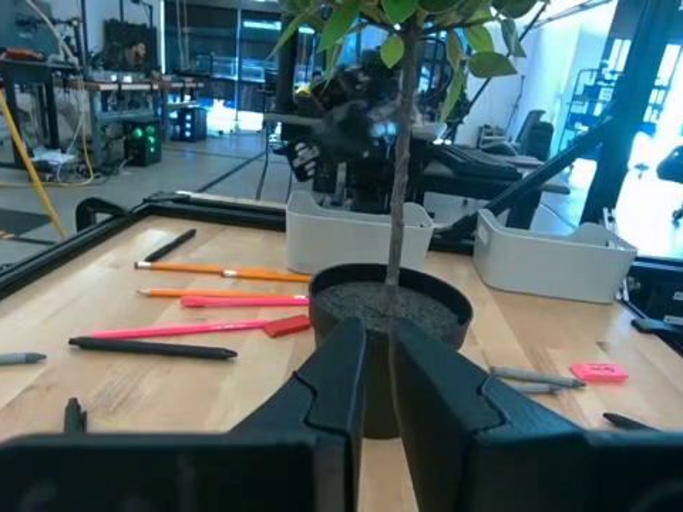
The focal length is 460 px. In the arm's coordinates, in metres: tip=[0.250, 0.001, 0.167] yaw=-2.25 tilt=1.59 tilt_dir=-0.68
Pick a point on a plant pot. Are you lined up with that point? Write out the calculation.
Plant pot: pixel (356, 275)
Spot straight below the gripper: below the picture
Gap right in the picture ≈ 0.015 m
Gap up in the picture ≈ 0.272 m
Picture right, in the arm's axes = (cos(yaw), sin(yaw)) = (cos(-2.25), sin(-2.25)) = (-0.628, -0.778)
Picture up, in the arm's axes = (-sin(yaw), cos(yaw)) = (0.778, -0.628)
Move = gap right * picture right + gap up * picture up = 0.015 * (-0.628, -0.778) + 0.272 * (0.778, -0.628) = (0.202, -0.182) m
Target = tip + move = (0.250, 0.001) + (0.202, -0.182) = (0.452, -0.181) m
Length of the move = sqrt(0.202^2 + (-0.182)^2) = 0.272 m
Lined up (within 0.02 m)? 0.272 >= 0.02, so no
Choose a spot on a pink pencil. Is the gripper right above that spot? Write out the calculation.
Pink pencil: pixel (195, 300)
Spot straight below the gripper: below the picture
Gap right in the picture ≈ -0.150 m
Gap up in the picture ≈ 0.370 m
Picture right, in the arm's axes = (cos(yaw), sin(yaw)) = (cos(-2.25), sin(-2.25)) = (-0.628, -0.778)
Picture up, in the arm's axes = (-sin(yaw), cos(yaw)) = (0.778, -0.628)
Move = gap right * picture right + gap up * picture up = -0.150 * (-0.628, -0.778) + 0.370 * (0.778, -0.628) = (0.382, -0.116) m
Target = tip + move = (0.250, 0.001) + (0.382, -0.116) = (0.632, -0.115) m
Length of the move = sqrt(0.382^2 + (-0.116)^2) = 0.399 m
Lined up (within 0.02 m)? 0.399 >= 0.02, so no
